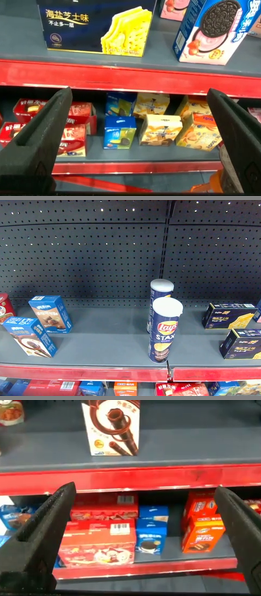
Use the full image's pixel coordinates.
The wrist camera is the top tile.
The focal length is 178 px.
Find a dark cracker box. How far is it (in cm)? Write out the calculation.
Pixel: (95, 24)
Endpoints: (43, 28), (149, 28)
Size in the image = 149 - 43 = 106 px
Actual size ≈ 14.7 cm
Depth = focal length × actual size / size in the image = 178 × 14.7 / 106 = 24.7 cm
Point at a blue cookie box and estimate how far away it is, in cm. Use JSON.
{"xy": [215, 27], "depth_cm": 25.6}
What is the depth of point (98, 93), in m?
0.701
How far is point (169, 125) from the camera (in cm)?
52.8
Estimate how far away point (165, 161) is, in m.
0.599
